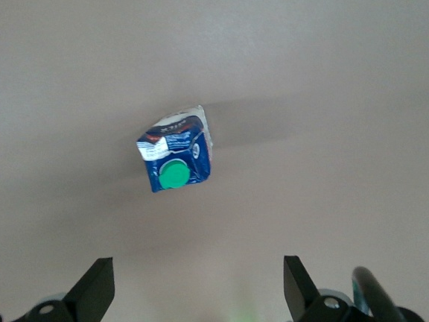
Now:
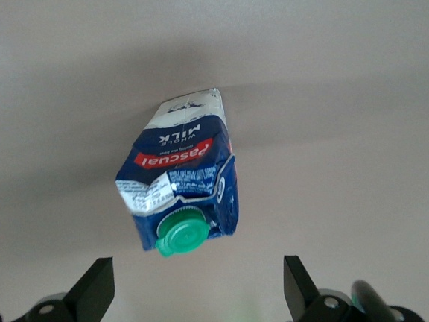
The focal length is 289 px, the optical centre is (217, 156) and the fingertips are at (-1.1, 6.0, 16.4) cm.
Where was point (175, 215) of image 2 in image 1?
[170, 163]
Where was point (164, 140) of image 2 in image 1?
[163, 130]
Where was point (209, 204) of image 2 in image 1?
[188, 154]
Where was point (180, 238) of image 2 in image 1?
[172, 176]
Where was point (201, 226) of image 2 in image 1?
[185, 170]
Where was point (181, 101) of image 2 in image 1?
[175, 112]
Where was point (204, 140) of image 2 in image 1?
[186, 125]
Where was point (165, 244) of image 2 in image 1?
[164, 179]
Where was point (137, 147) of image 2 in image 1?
[148, 133]
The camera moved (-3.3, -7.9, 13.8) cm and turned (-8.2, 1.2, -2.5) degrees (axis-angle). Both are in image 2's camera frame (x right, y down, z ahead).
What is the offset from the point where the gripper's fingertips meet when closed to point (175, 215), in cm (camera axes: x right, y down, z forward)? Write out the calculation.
Same point in image 1: (170, 163)
Lens distortion: small
With the camera's turn undone = (170, 163) rotated by (8.2, -1.2, 2.5) degrees = (164, 119)
Parallax in y = 119 - 215 = -96 px
Pixels from centre = 119 - 156 = -37 px
Depth = (focal length × move down - pixels from centre × move ahead) / parallax = (289 × (-7.9) - (-37) × 13.8) / (-96) = (-2283.1 - (-510.6)) / (-96) = -1772.5 / (-96) = 18.5 cm
Right of the camera = (x - centre x) × depth / focal length = (175 - 217) × 18.5 / 289 = -2.7 cm
Down from the camera = (y - centre y) × depth / focal length = (215 - 156) × 18.5 / 289 = 3.8 cm
From the fingertips = (right, down, depth) - fingertips = (-2.7, 3.8, 18.5) - (-1.1, 6.0, 16.4) = (-1.6, -2.2, 2.1) cm
Between the fingers? no
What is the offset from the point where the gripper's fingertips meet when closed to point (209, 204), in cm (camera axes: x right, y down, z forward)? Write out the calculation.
Same point in image 1: (188, 154)
Lens distortion: small
With the camera's turn undone = (188, 154) rotated by (8.2, -1.2, 2.5) degrees = (183, 111)
Parallax in y = 111 - 204 = -93 px
Pixels from centre = 111 - 156 = -45 px
Depth = (focal length × move down - pixels from centre × move ahead) / parallax = (289 × (-7.9) - (-45) × 13.8) / (-93) = (-2283.1 - (-621)) / (-93) = -1662.1 / (-93) = 17.9 cm
Right of the camera = (x - centre x) × depth / focal length = (209 - 217) × 17.9 / 289 = -0.5 cm
Down from the camera = (y - centre y) × depth / focal length = (204 - 156) × 17.9 / 289 = 3.0 cm
From the fingertips = (right, down, depth) - fingertips = (-0.5, 3.0, 17.9) - (-1.1, 6.0, 16.4) = (0.6, -3.0, 1.5) cm
Between the fingers? no
